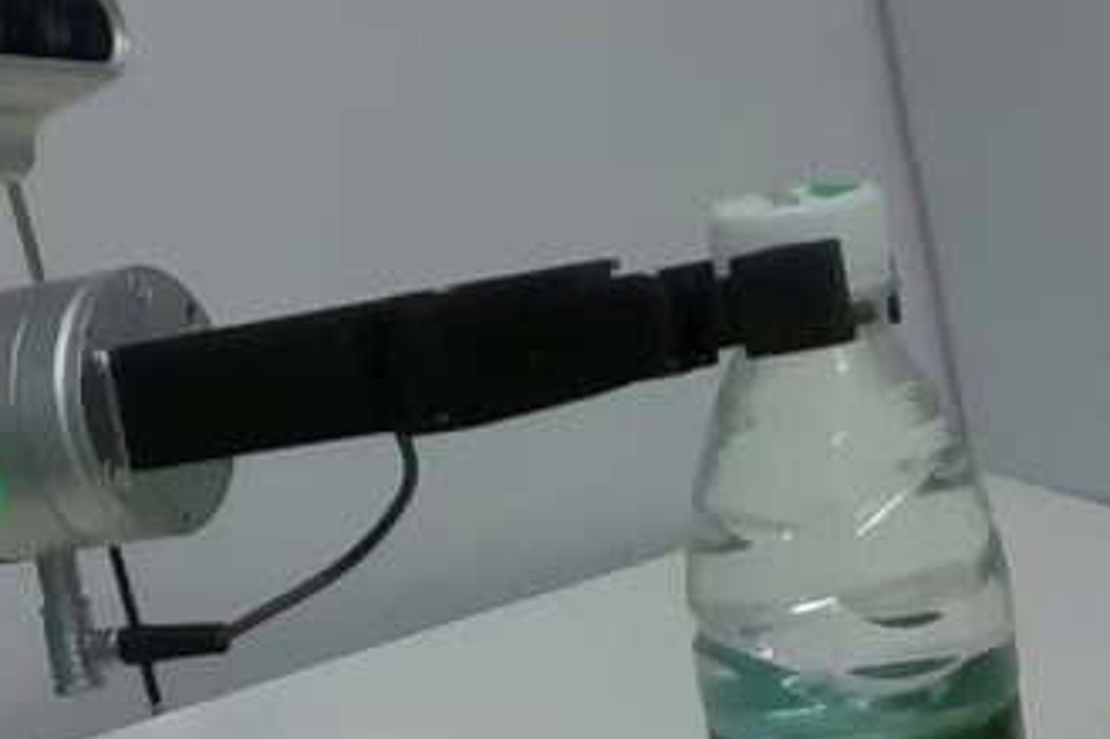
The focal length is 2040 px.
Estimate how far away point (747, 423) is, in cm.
37.1
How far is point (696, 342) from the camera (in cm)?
36.6
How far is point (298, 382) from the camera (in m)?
0.38
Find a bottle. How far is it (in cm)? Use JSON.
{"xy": [845, 565], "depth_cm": 36.9}
